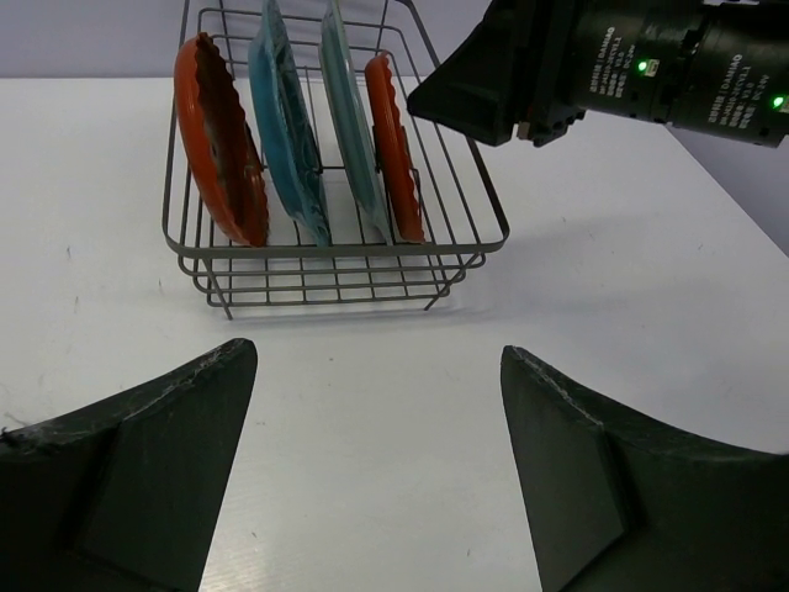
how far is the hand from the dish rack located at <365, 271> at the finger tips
300 millimetres
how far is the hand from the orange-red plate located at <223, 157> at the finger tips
264 millimetres
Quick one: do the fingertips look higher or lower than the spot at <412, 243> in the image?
lower
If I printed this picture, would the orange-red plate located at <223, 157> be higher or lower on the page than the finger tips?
higher
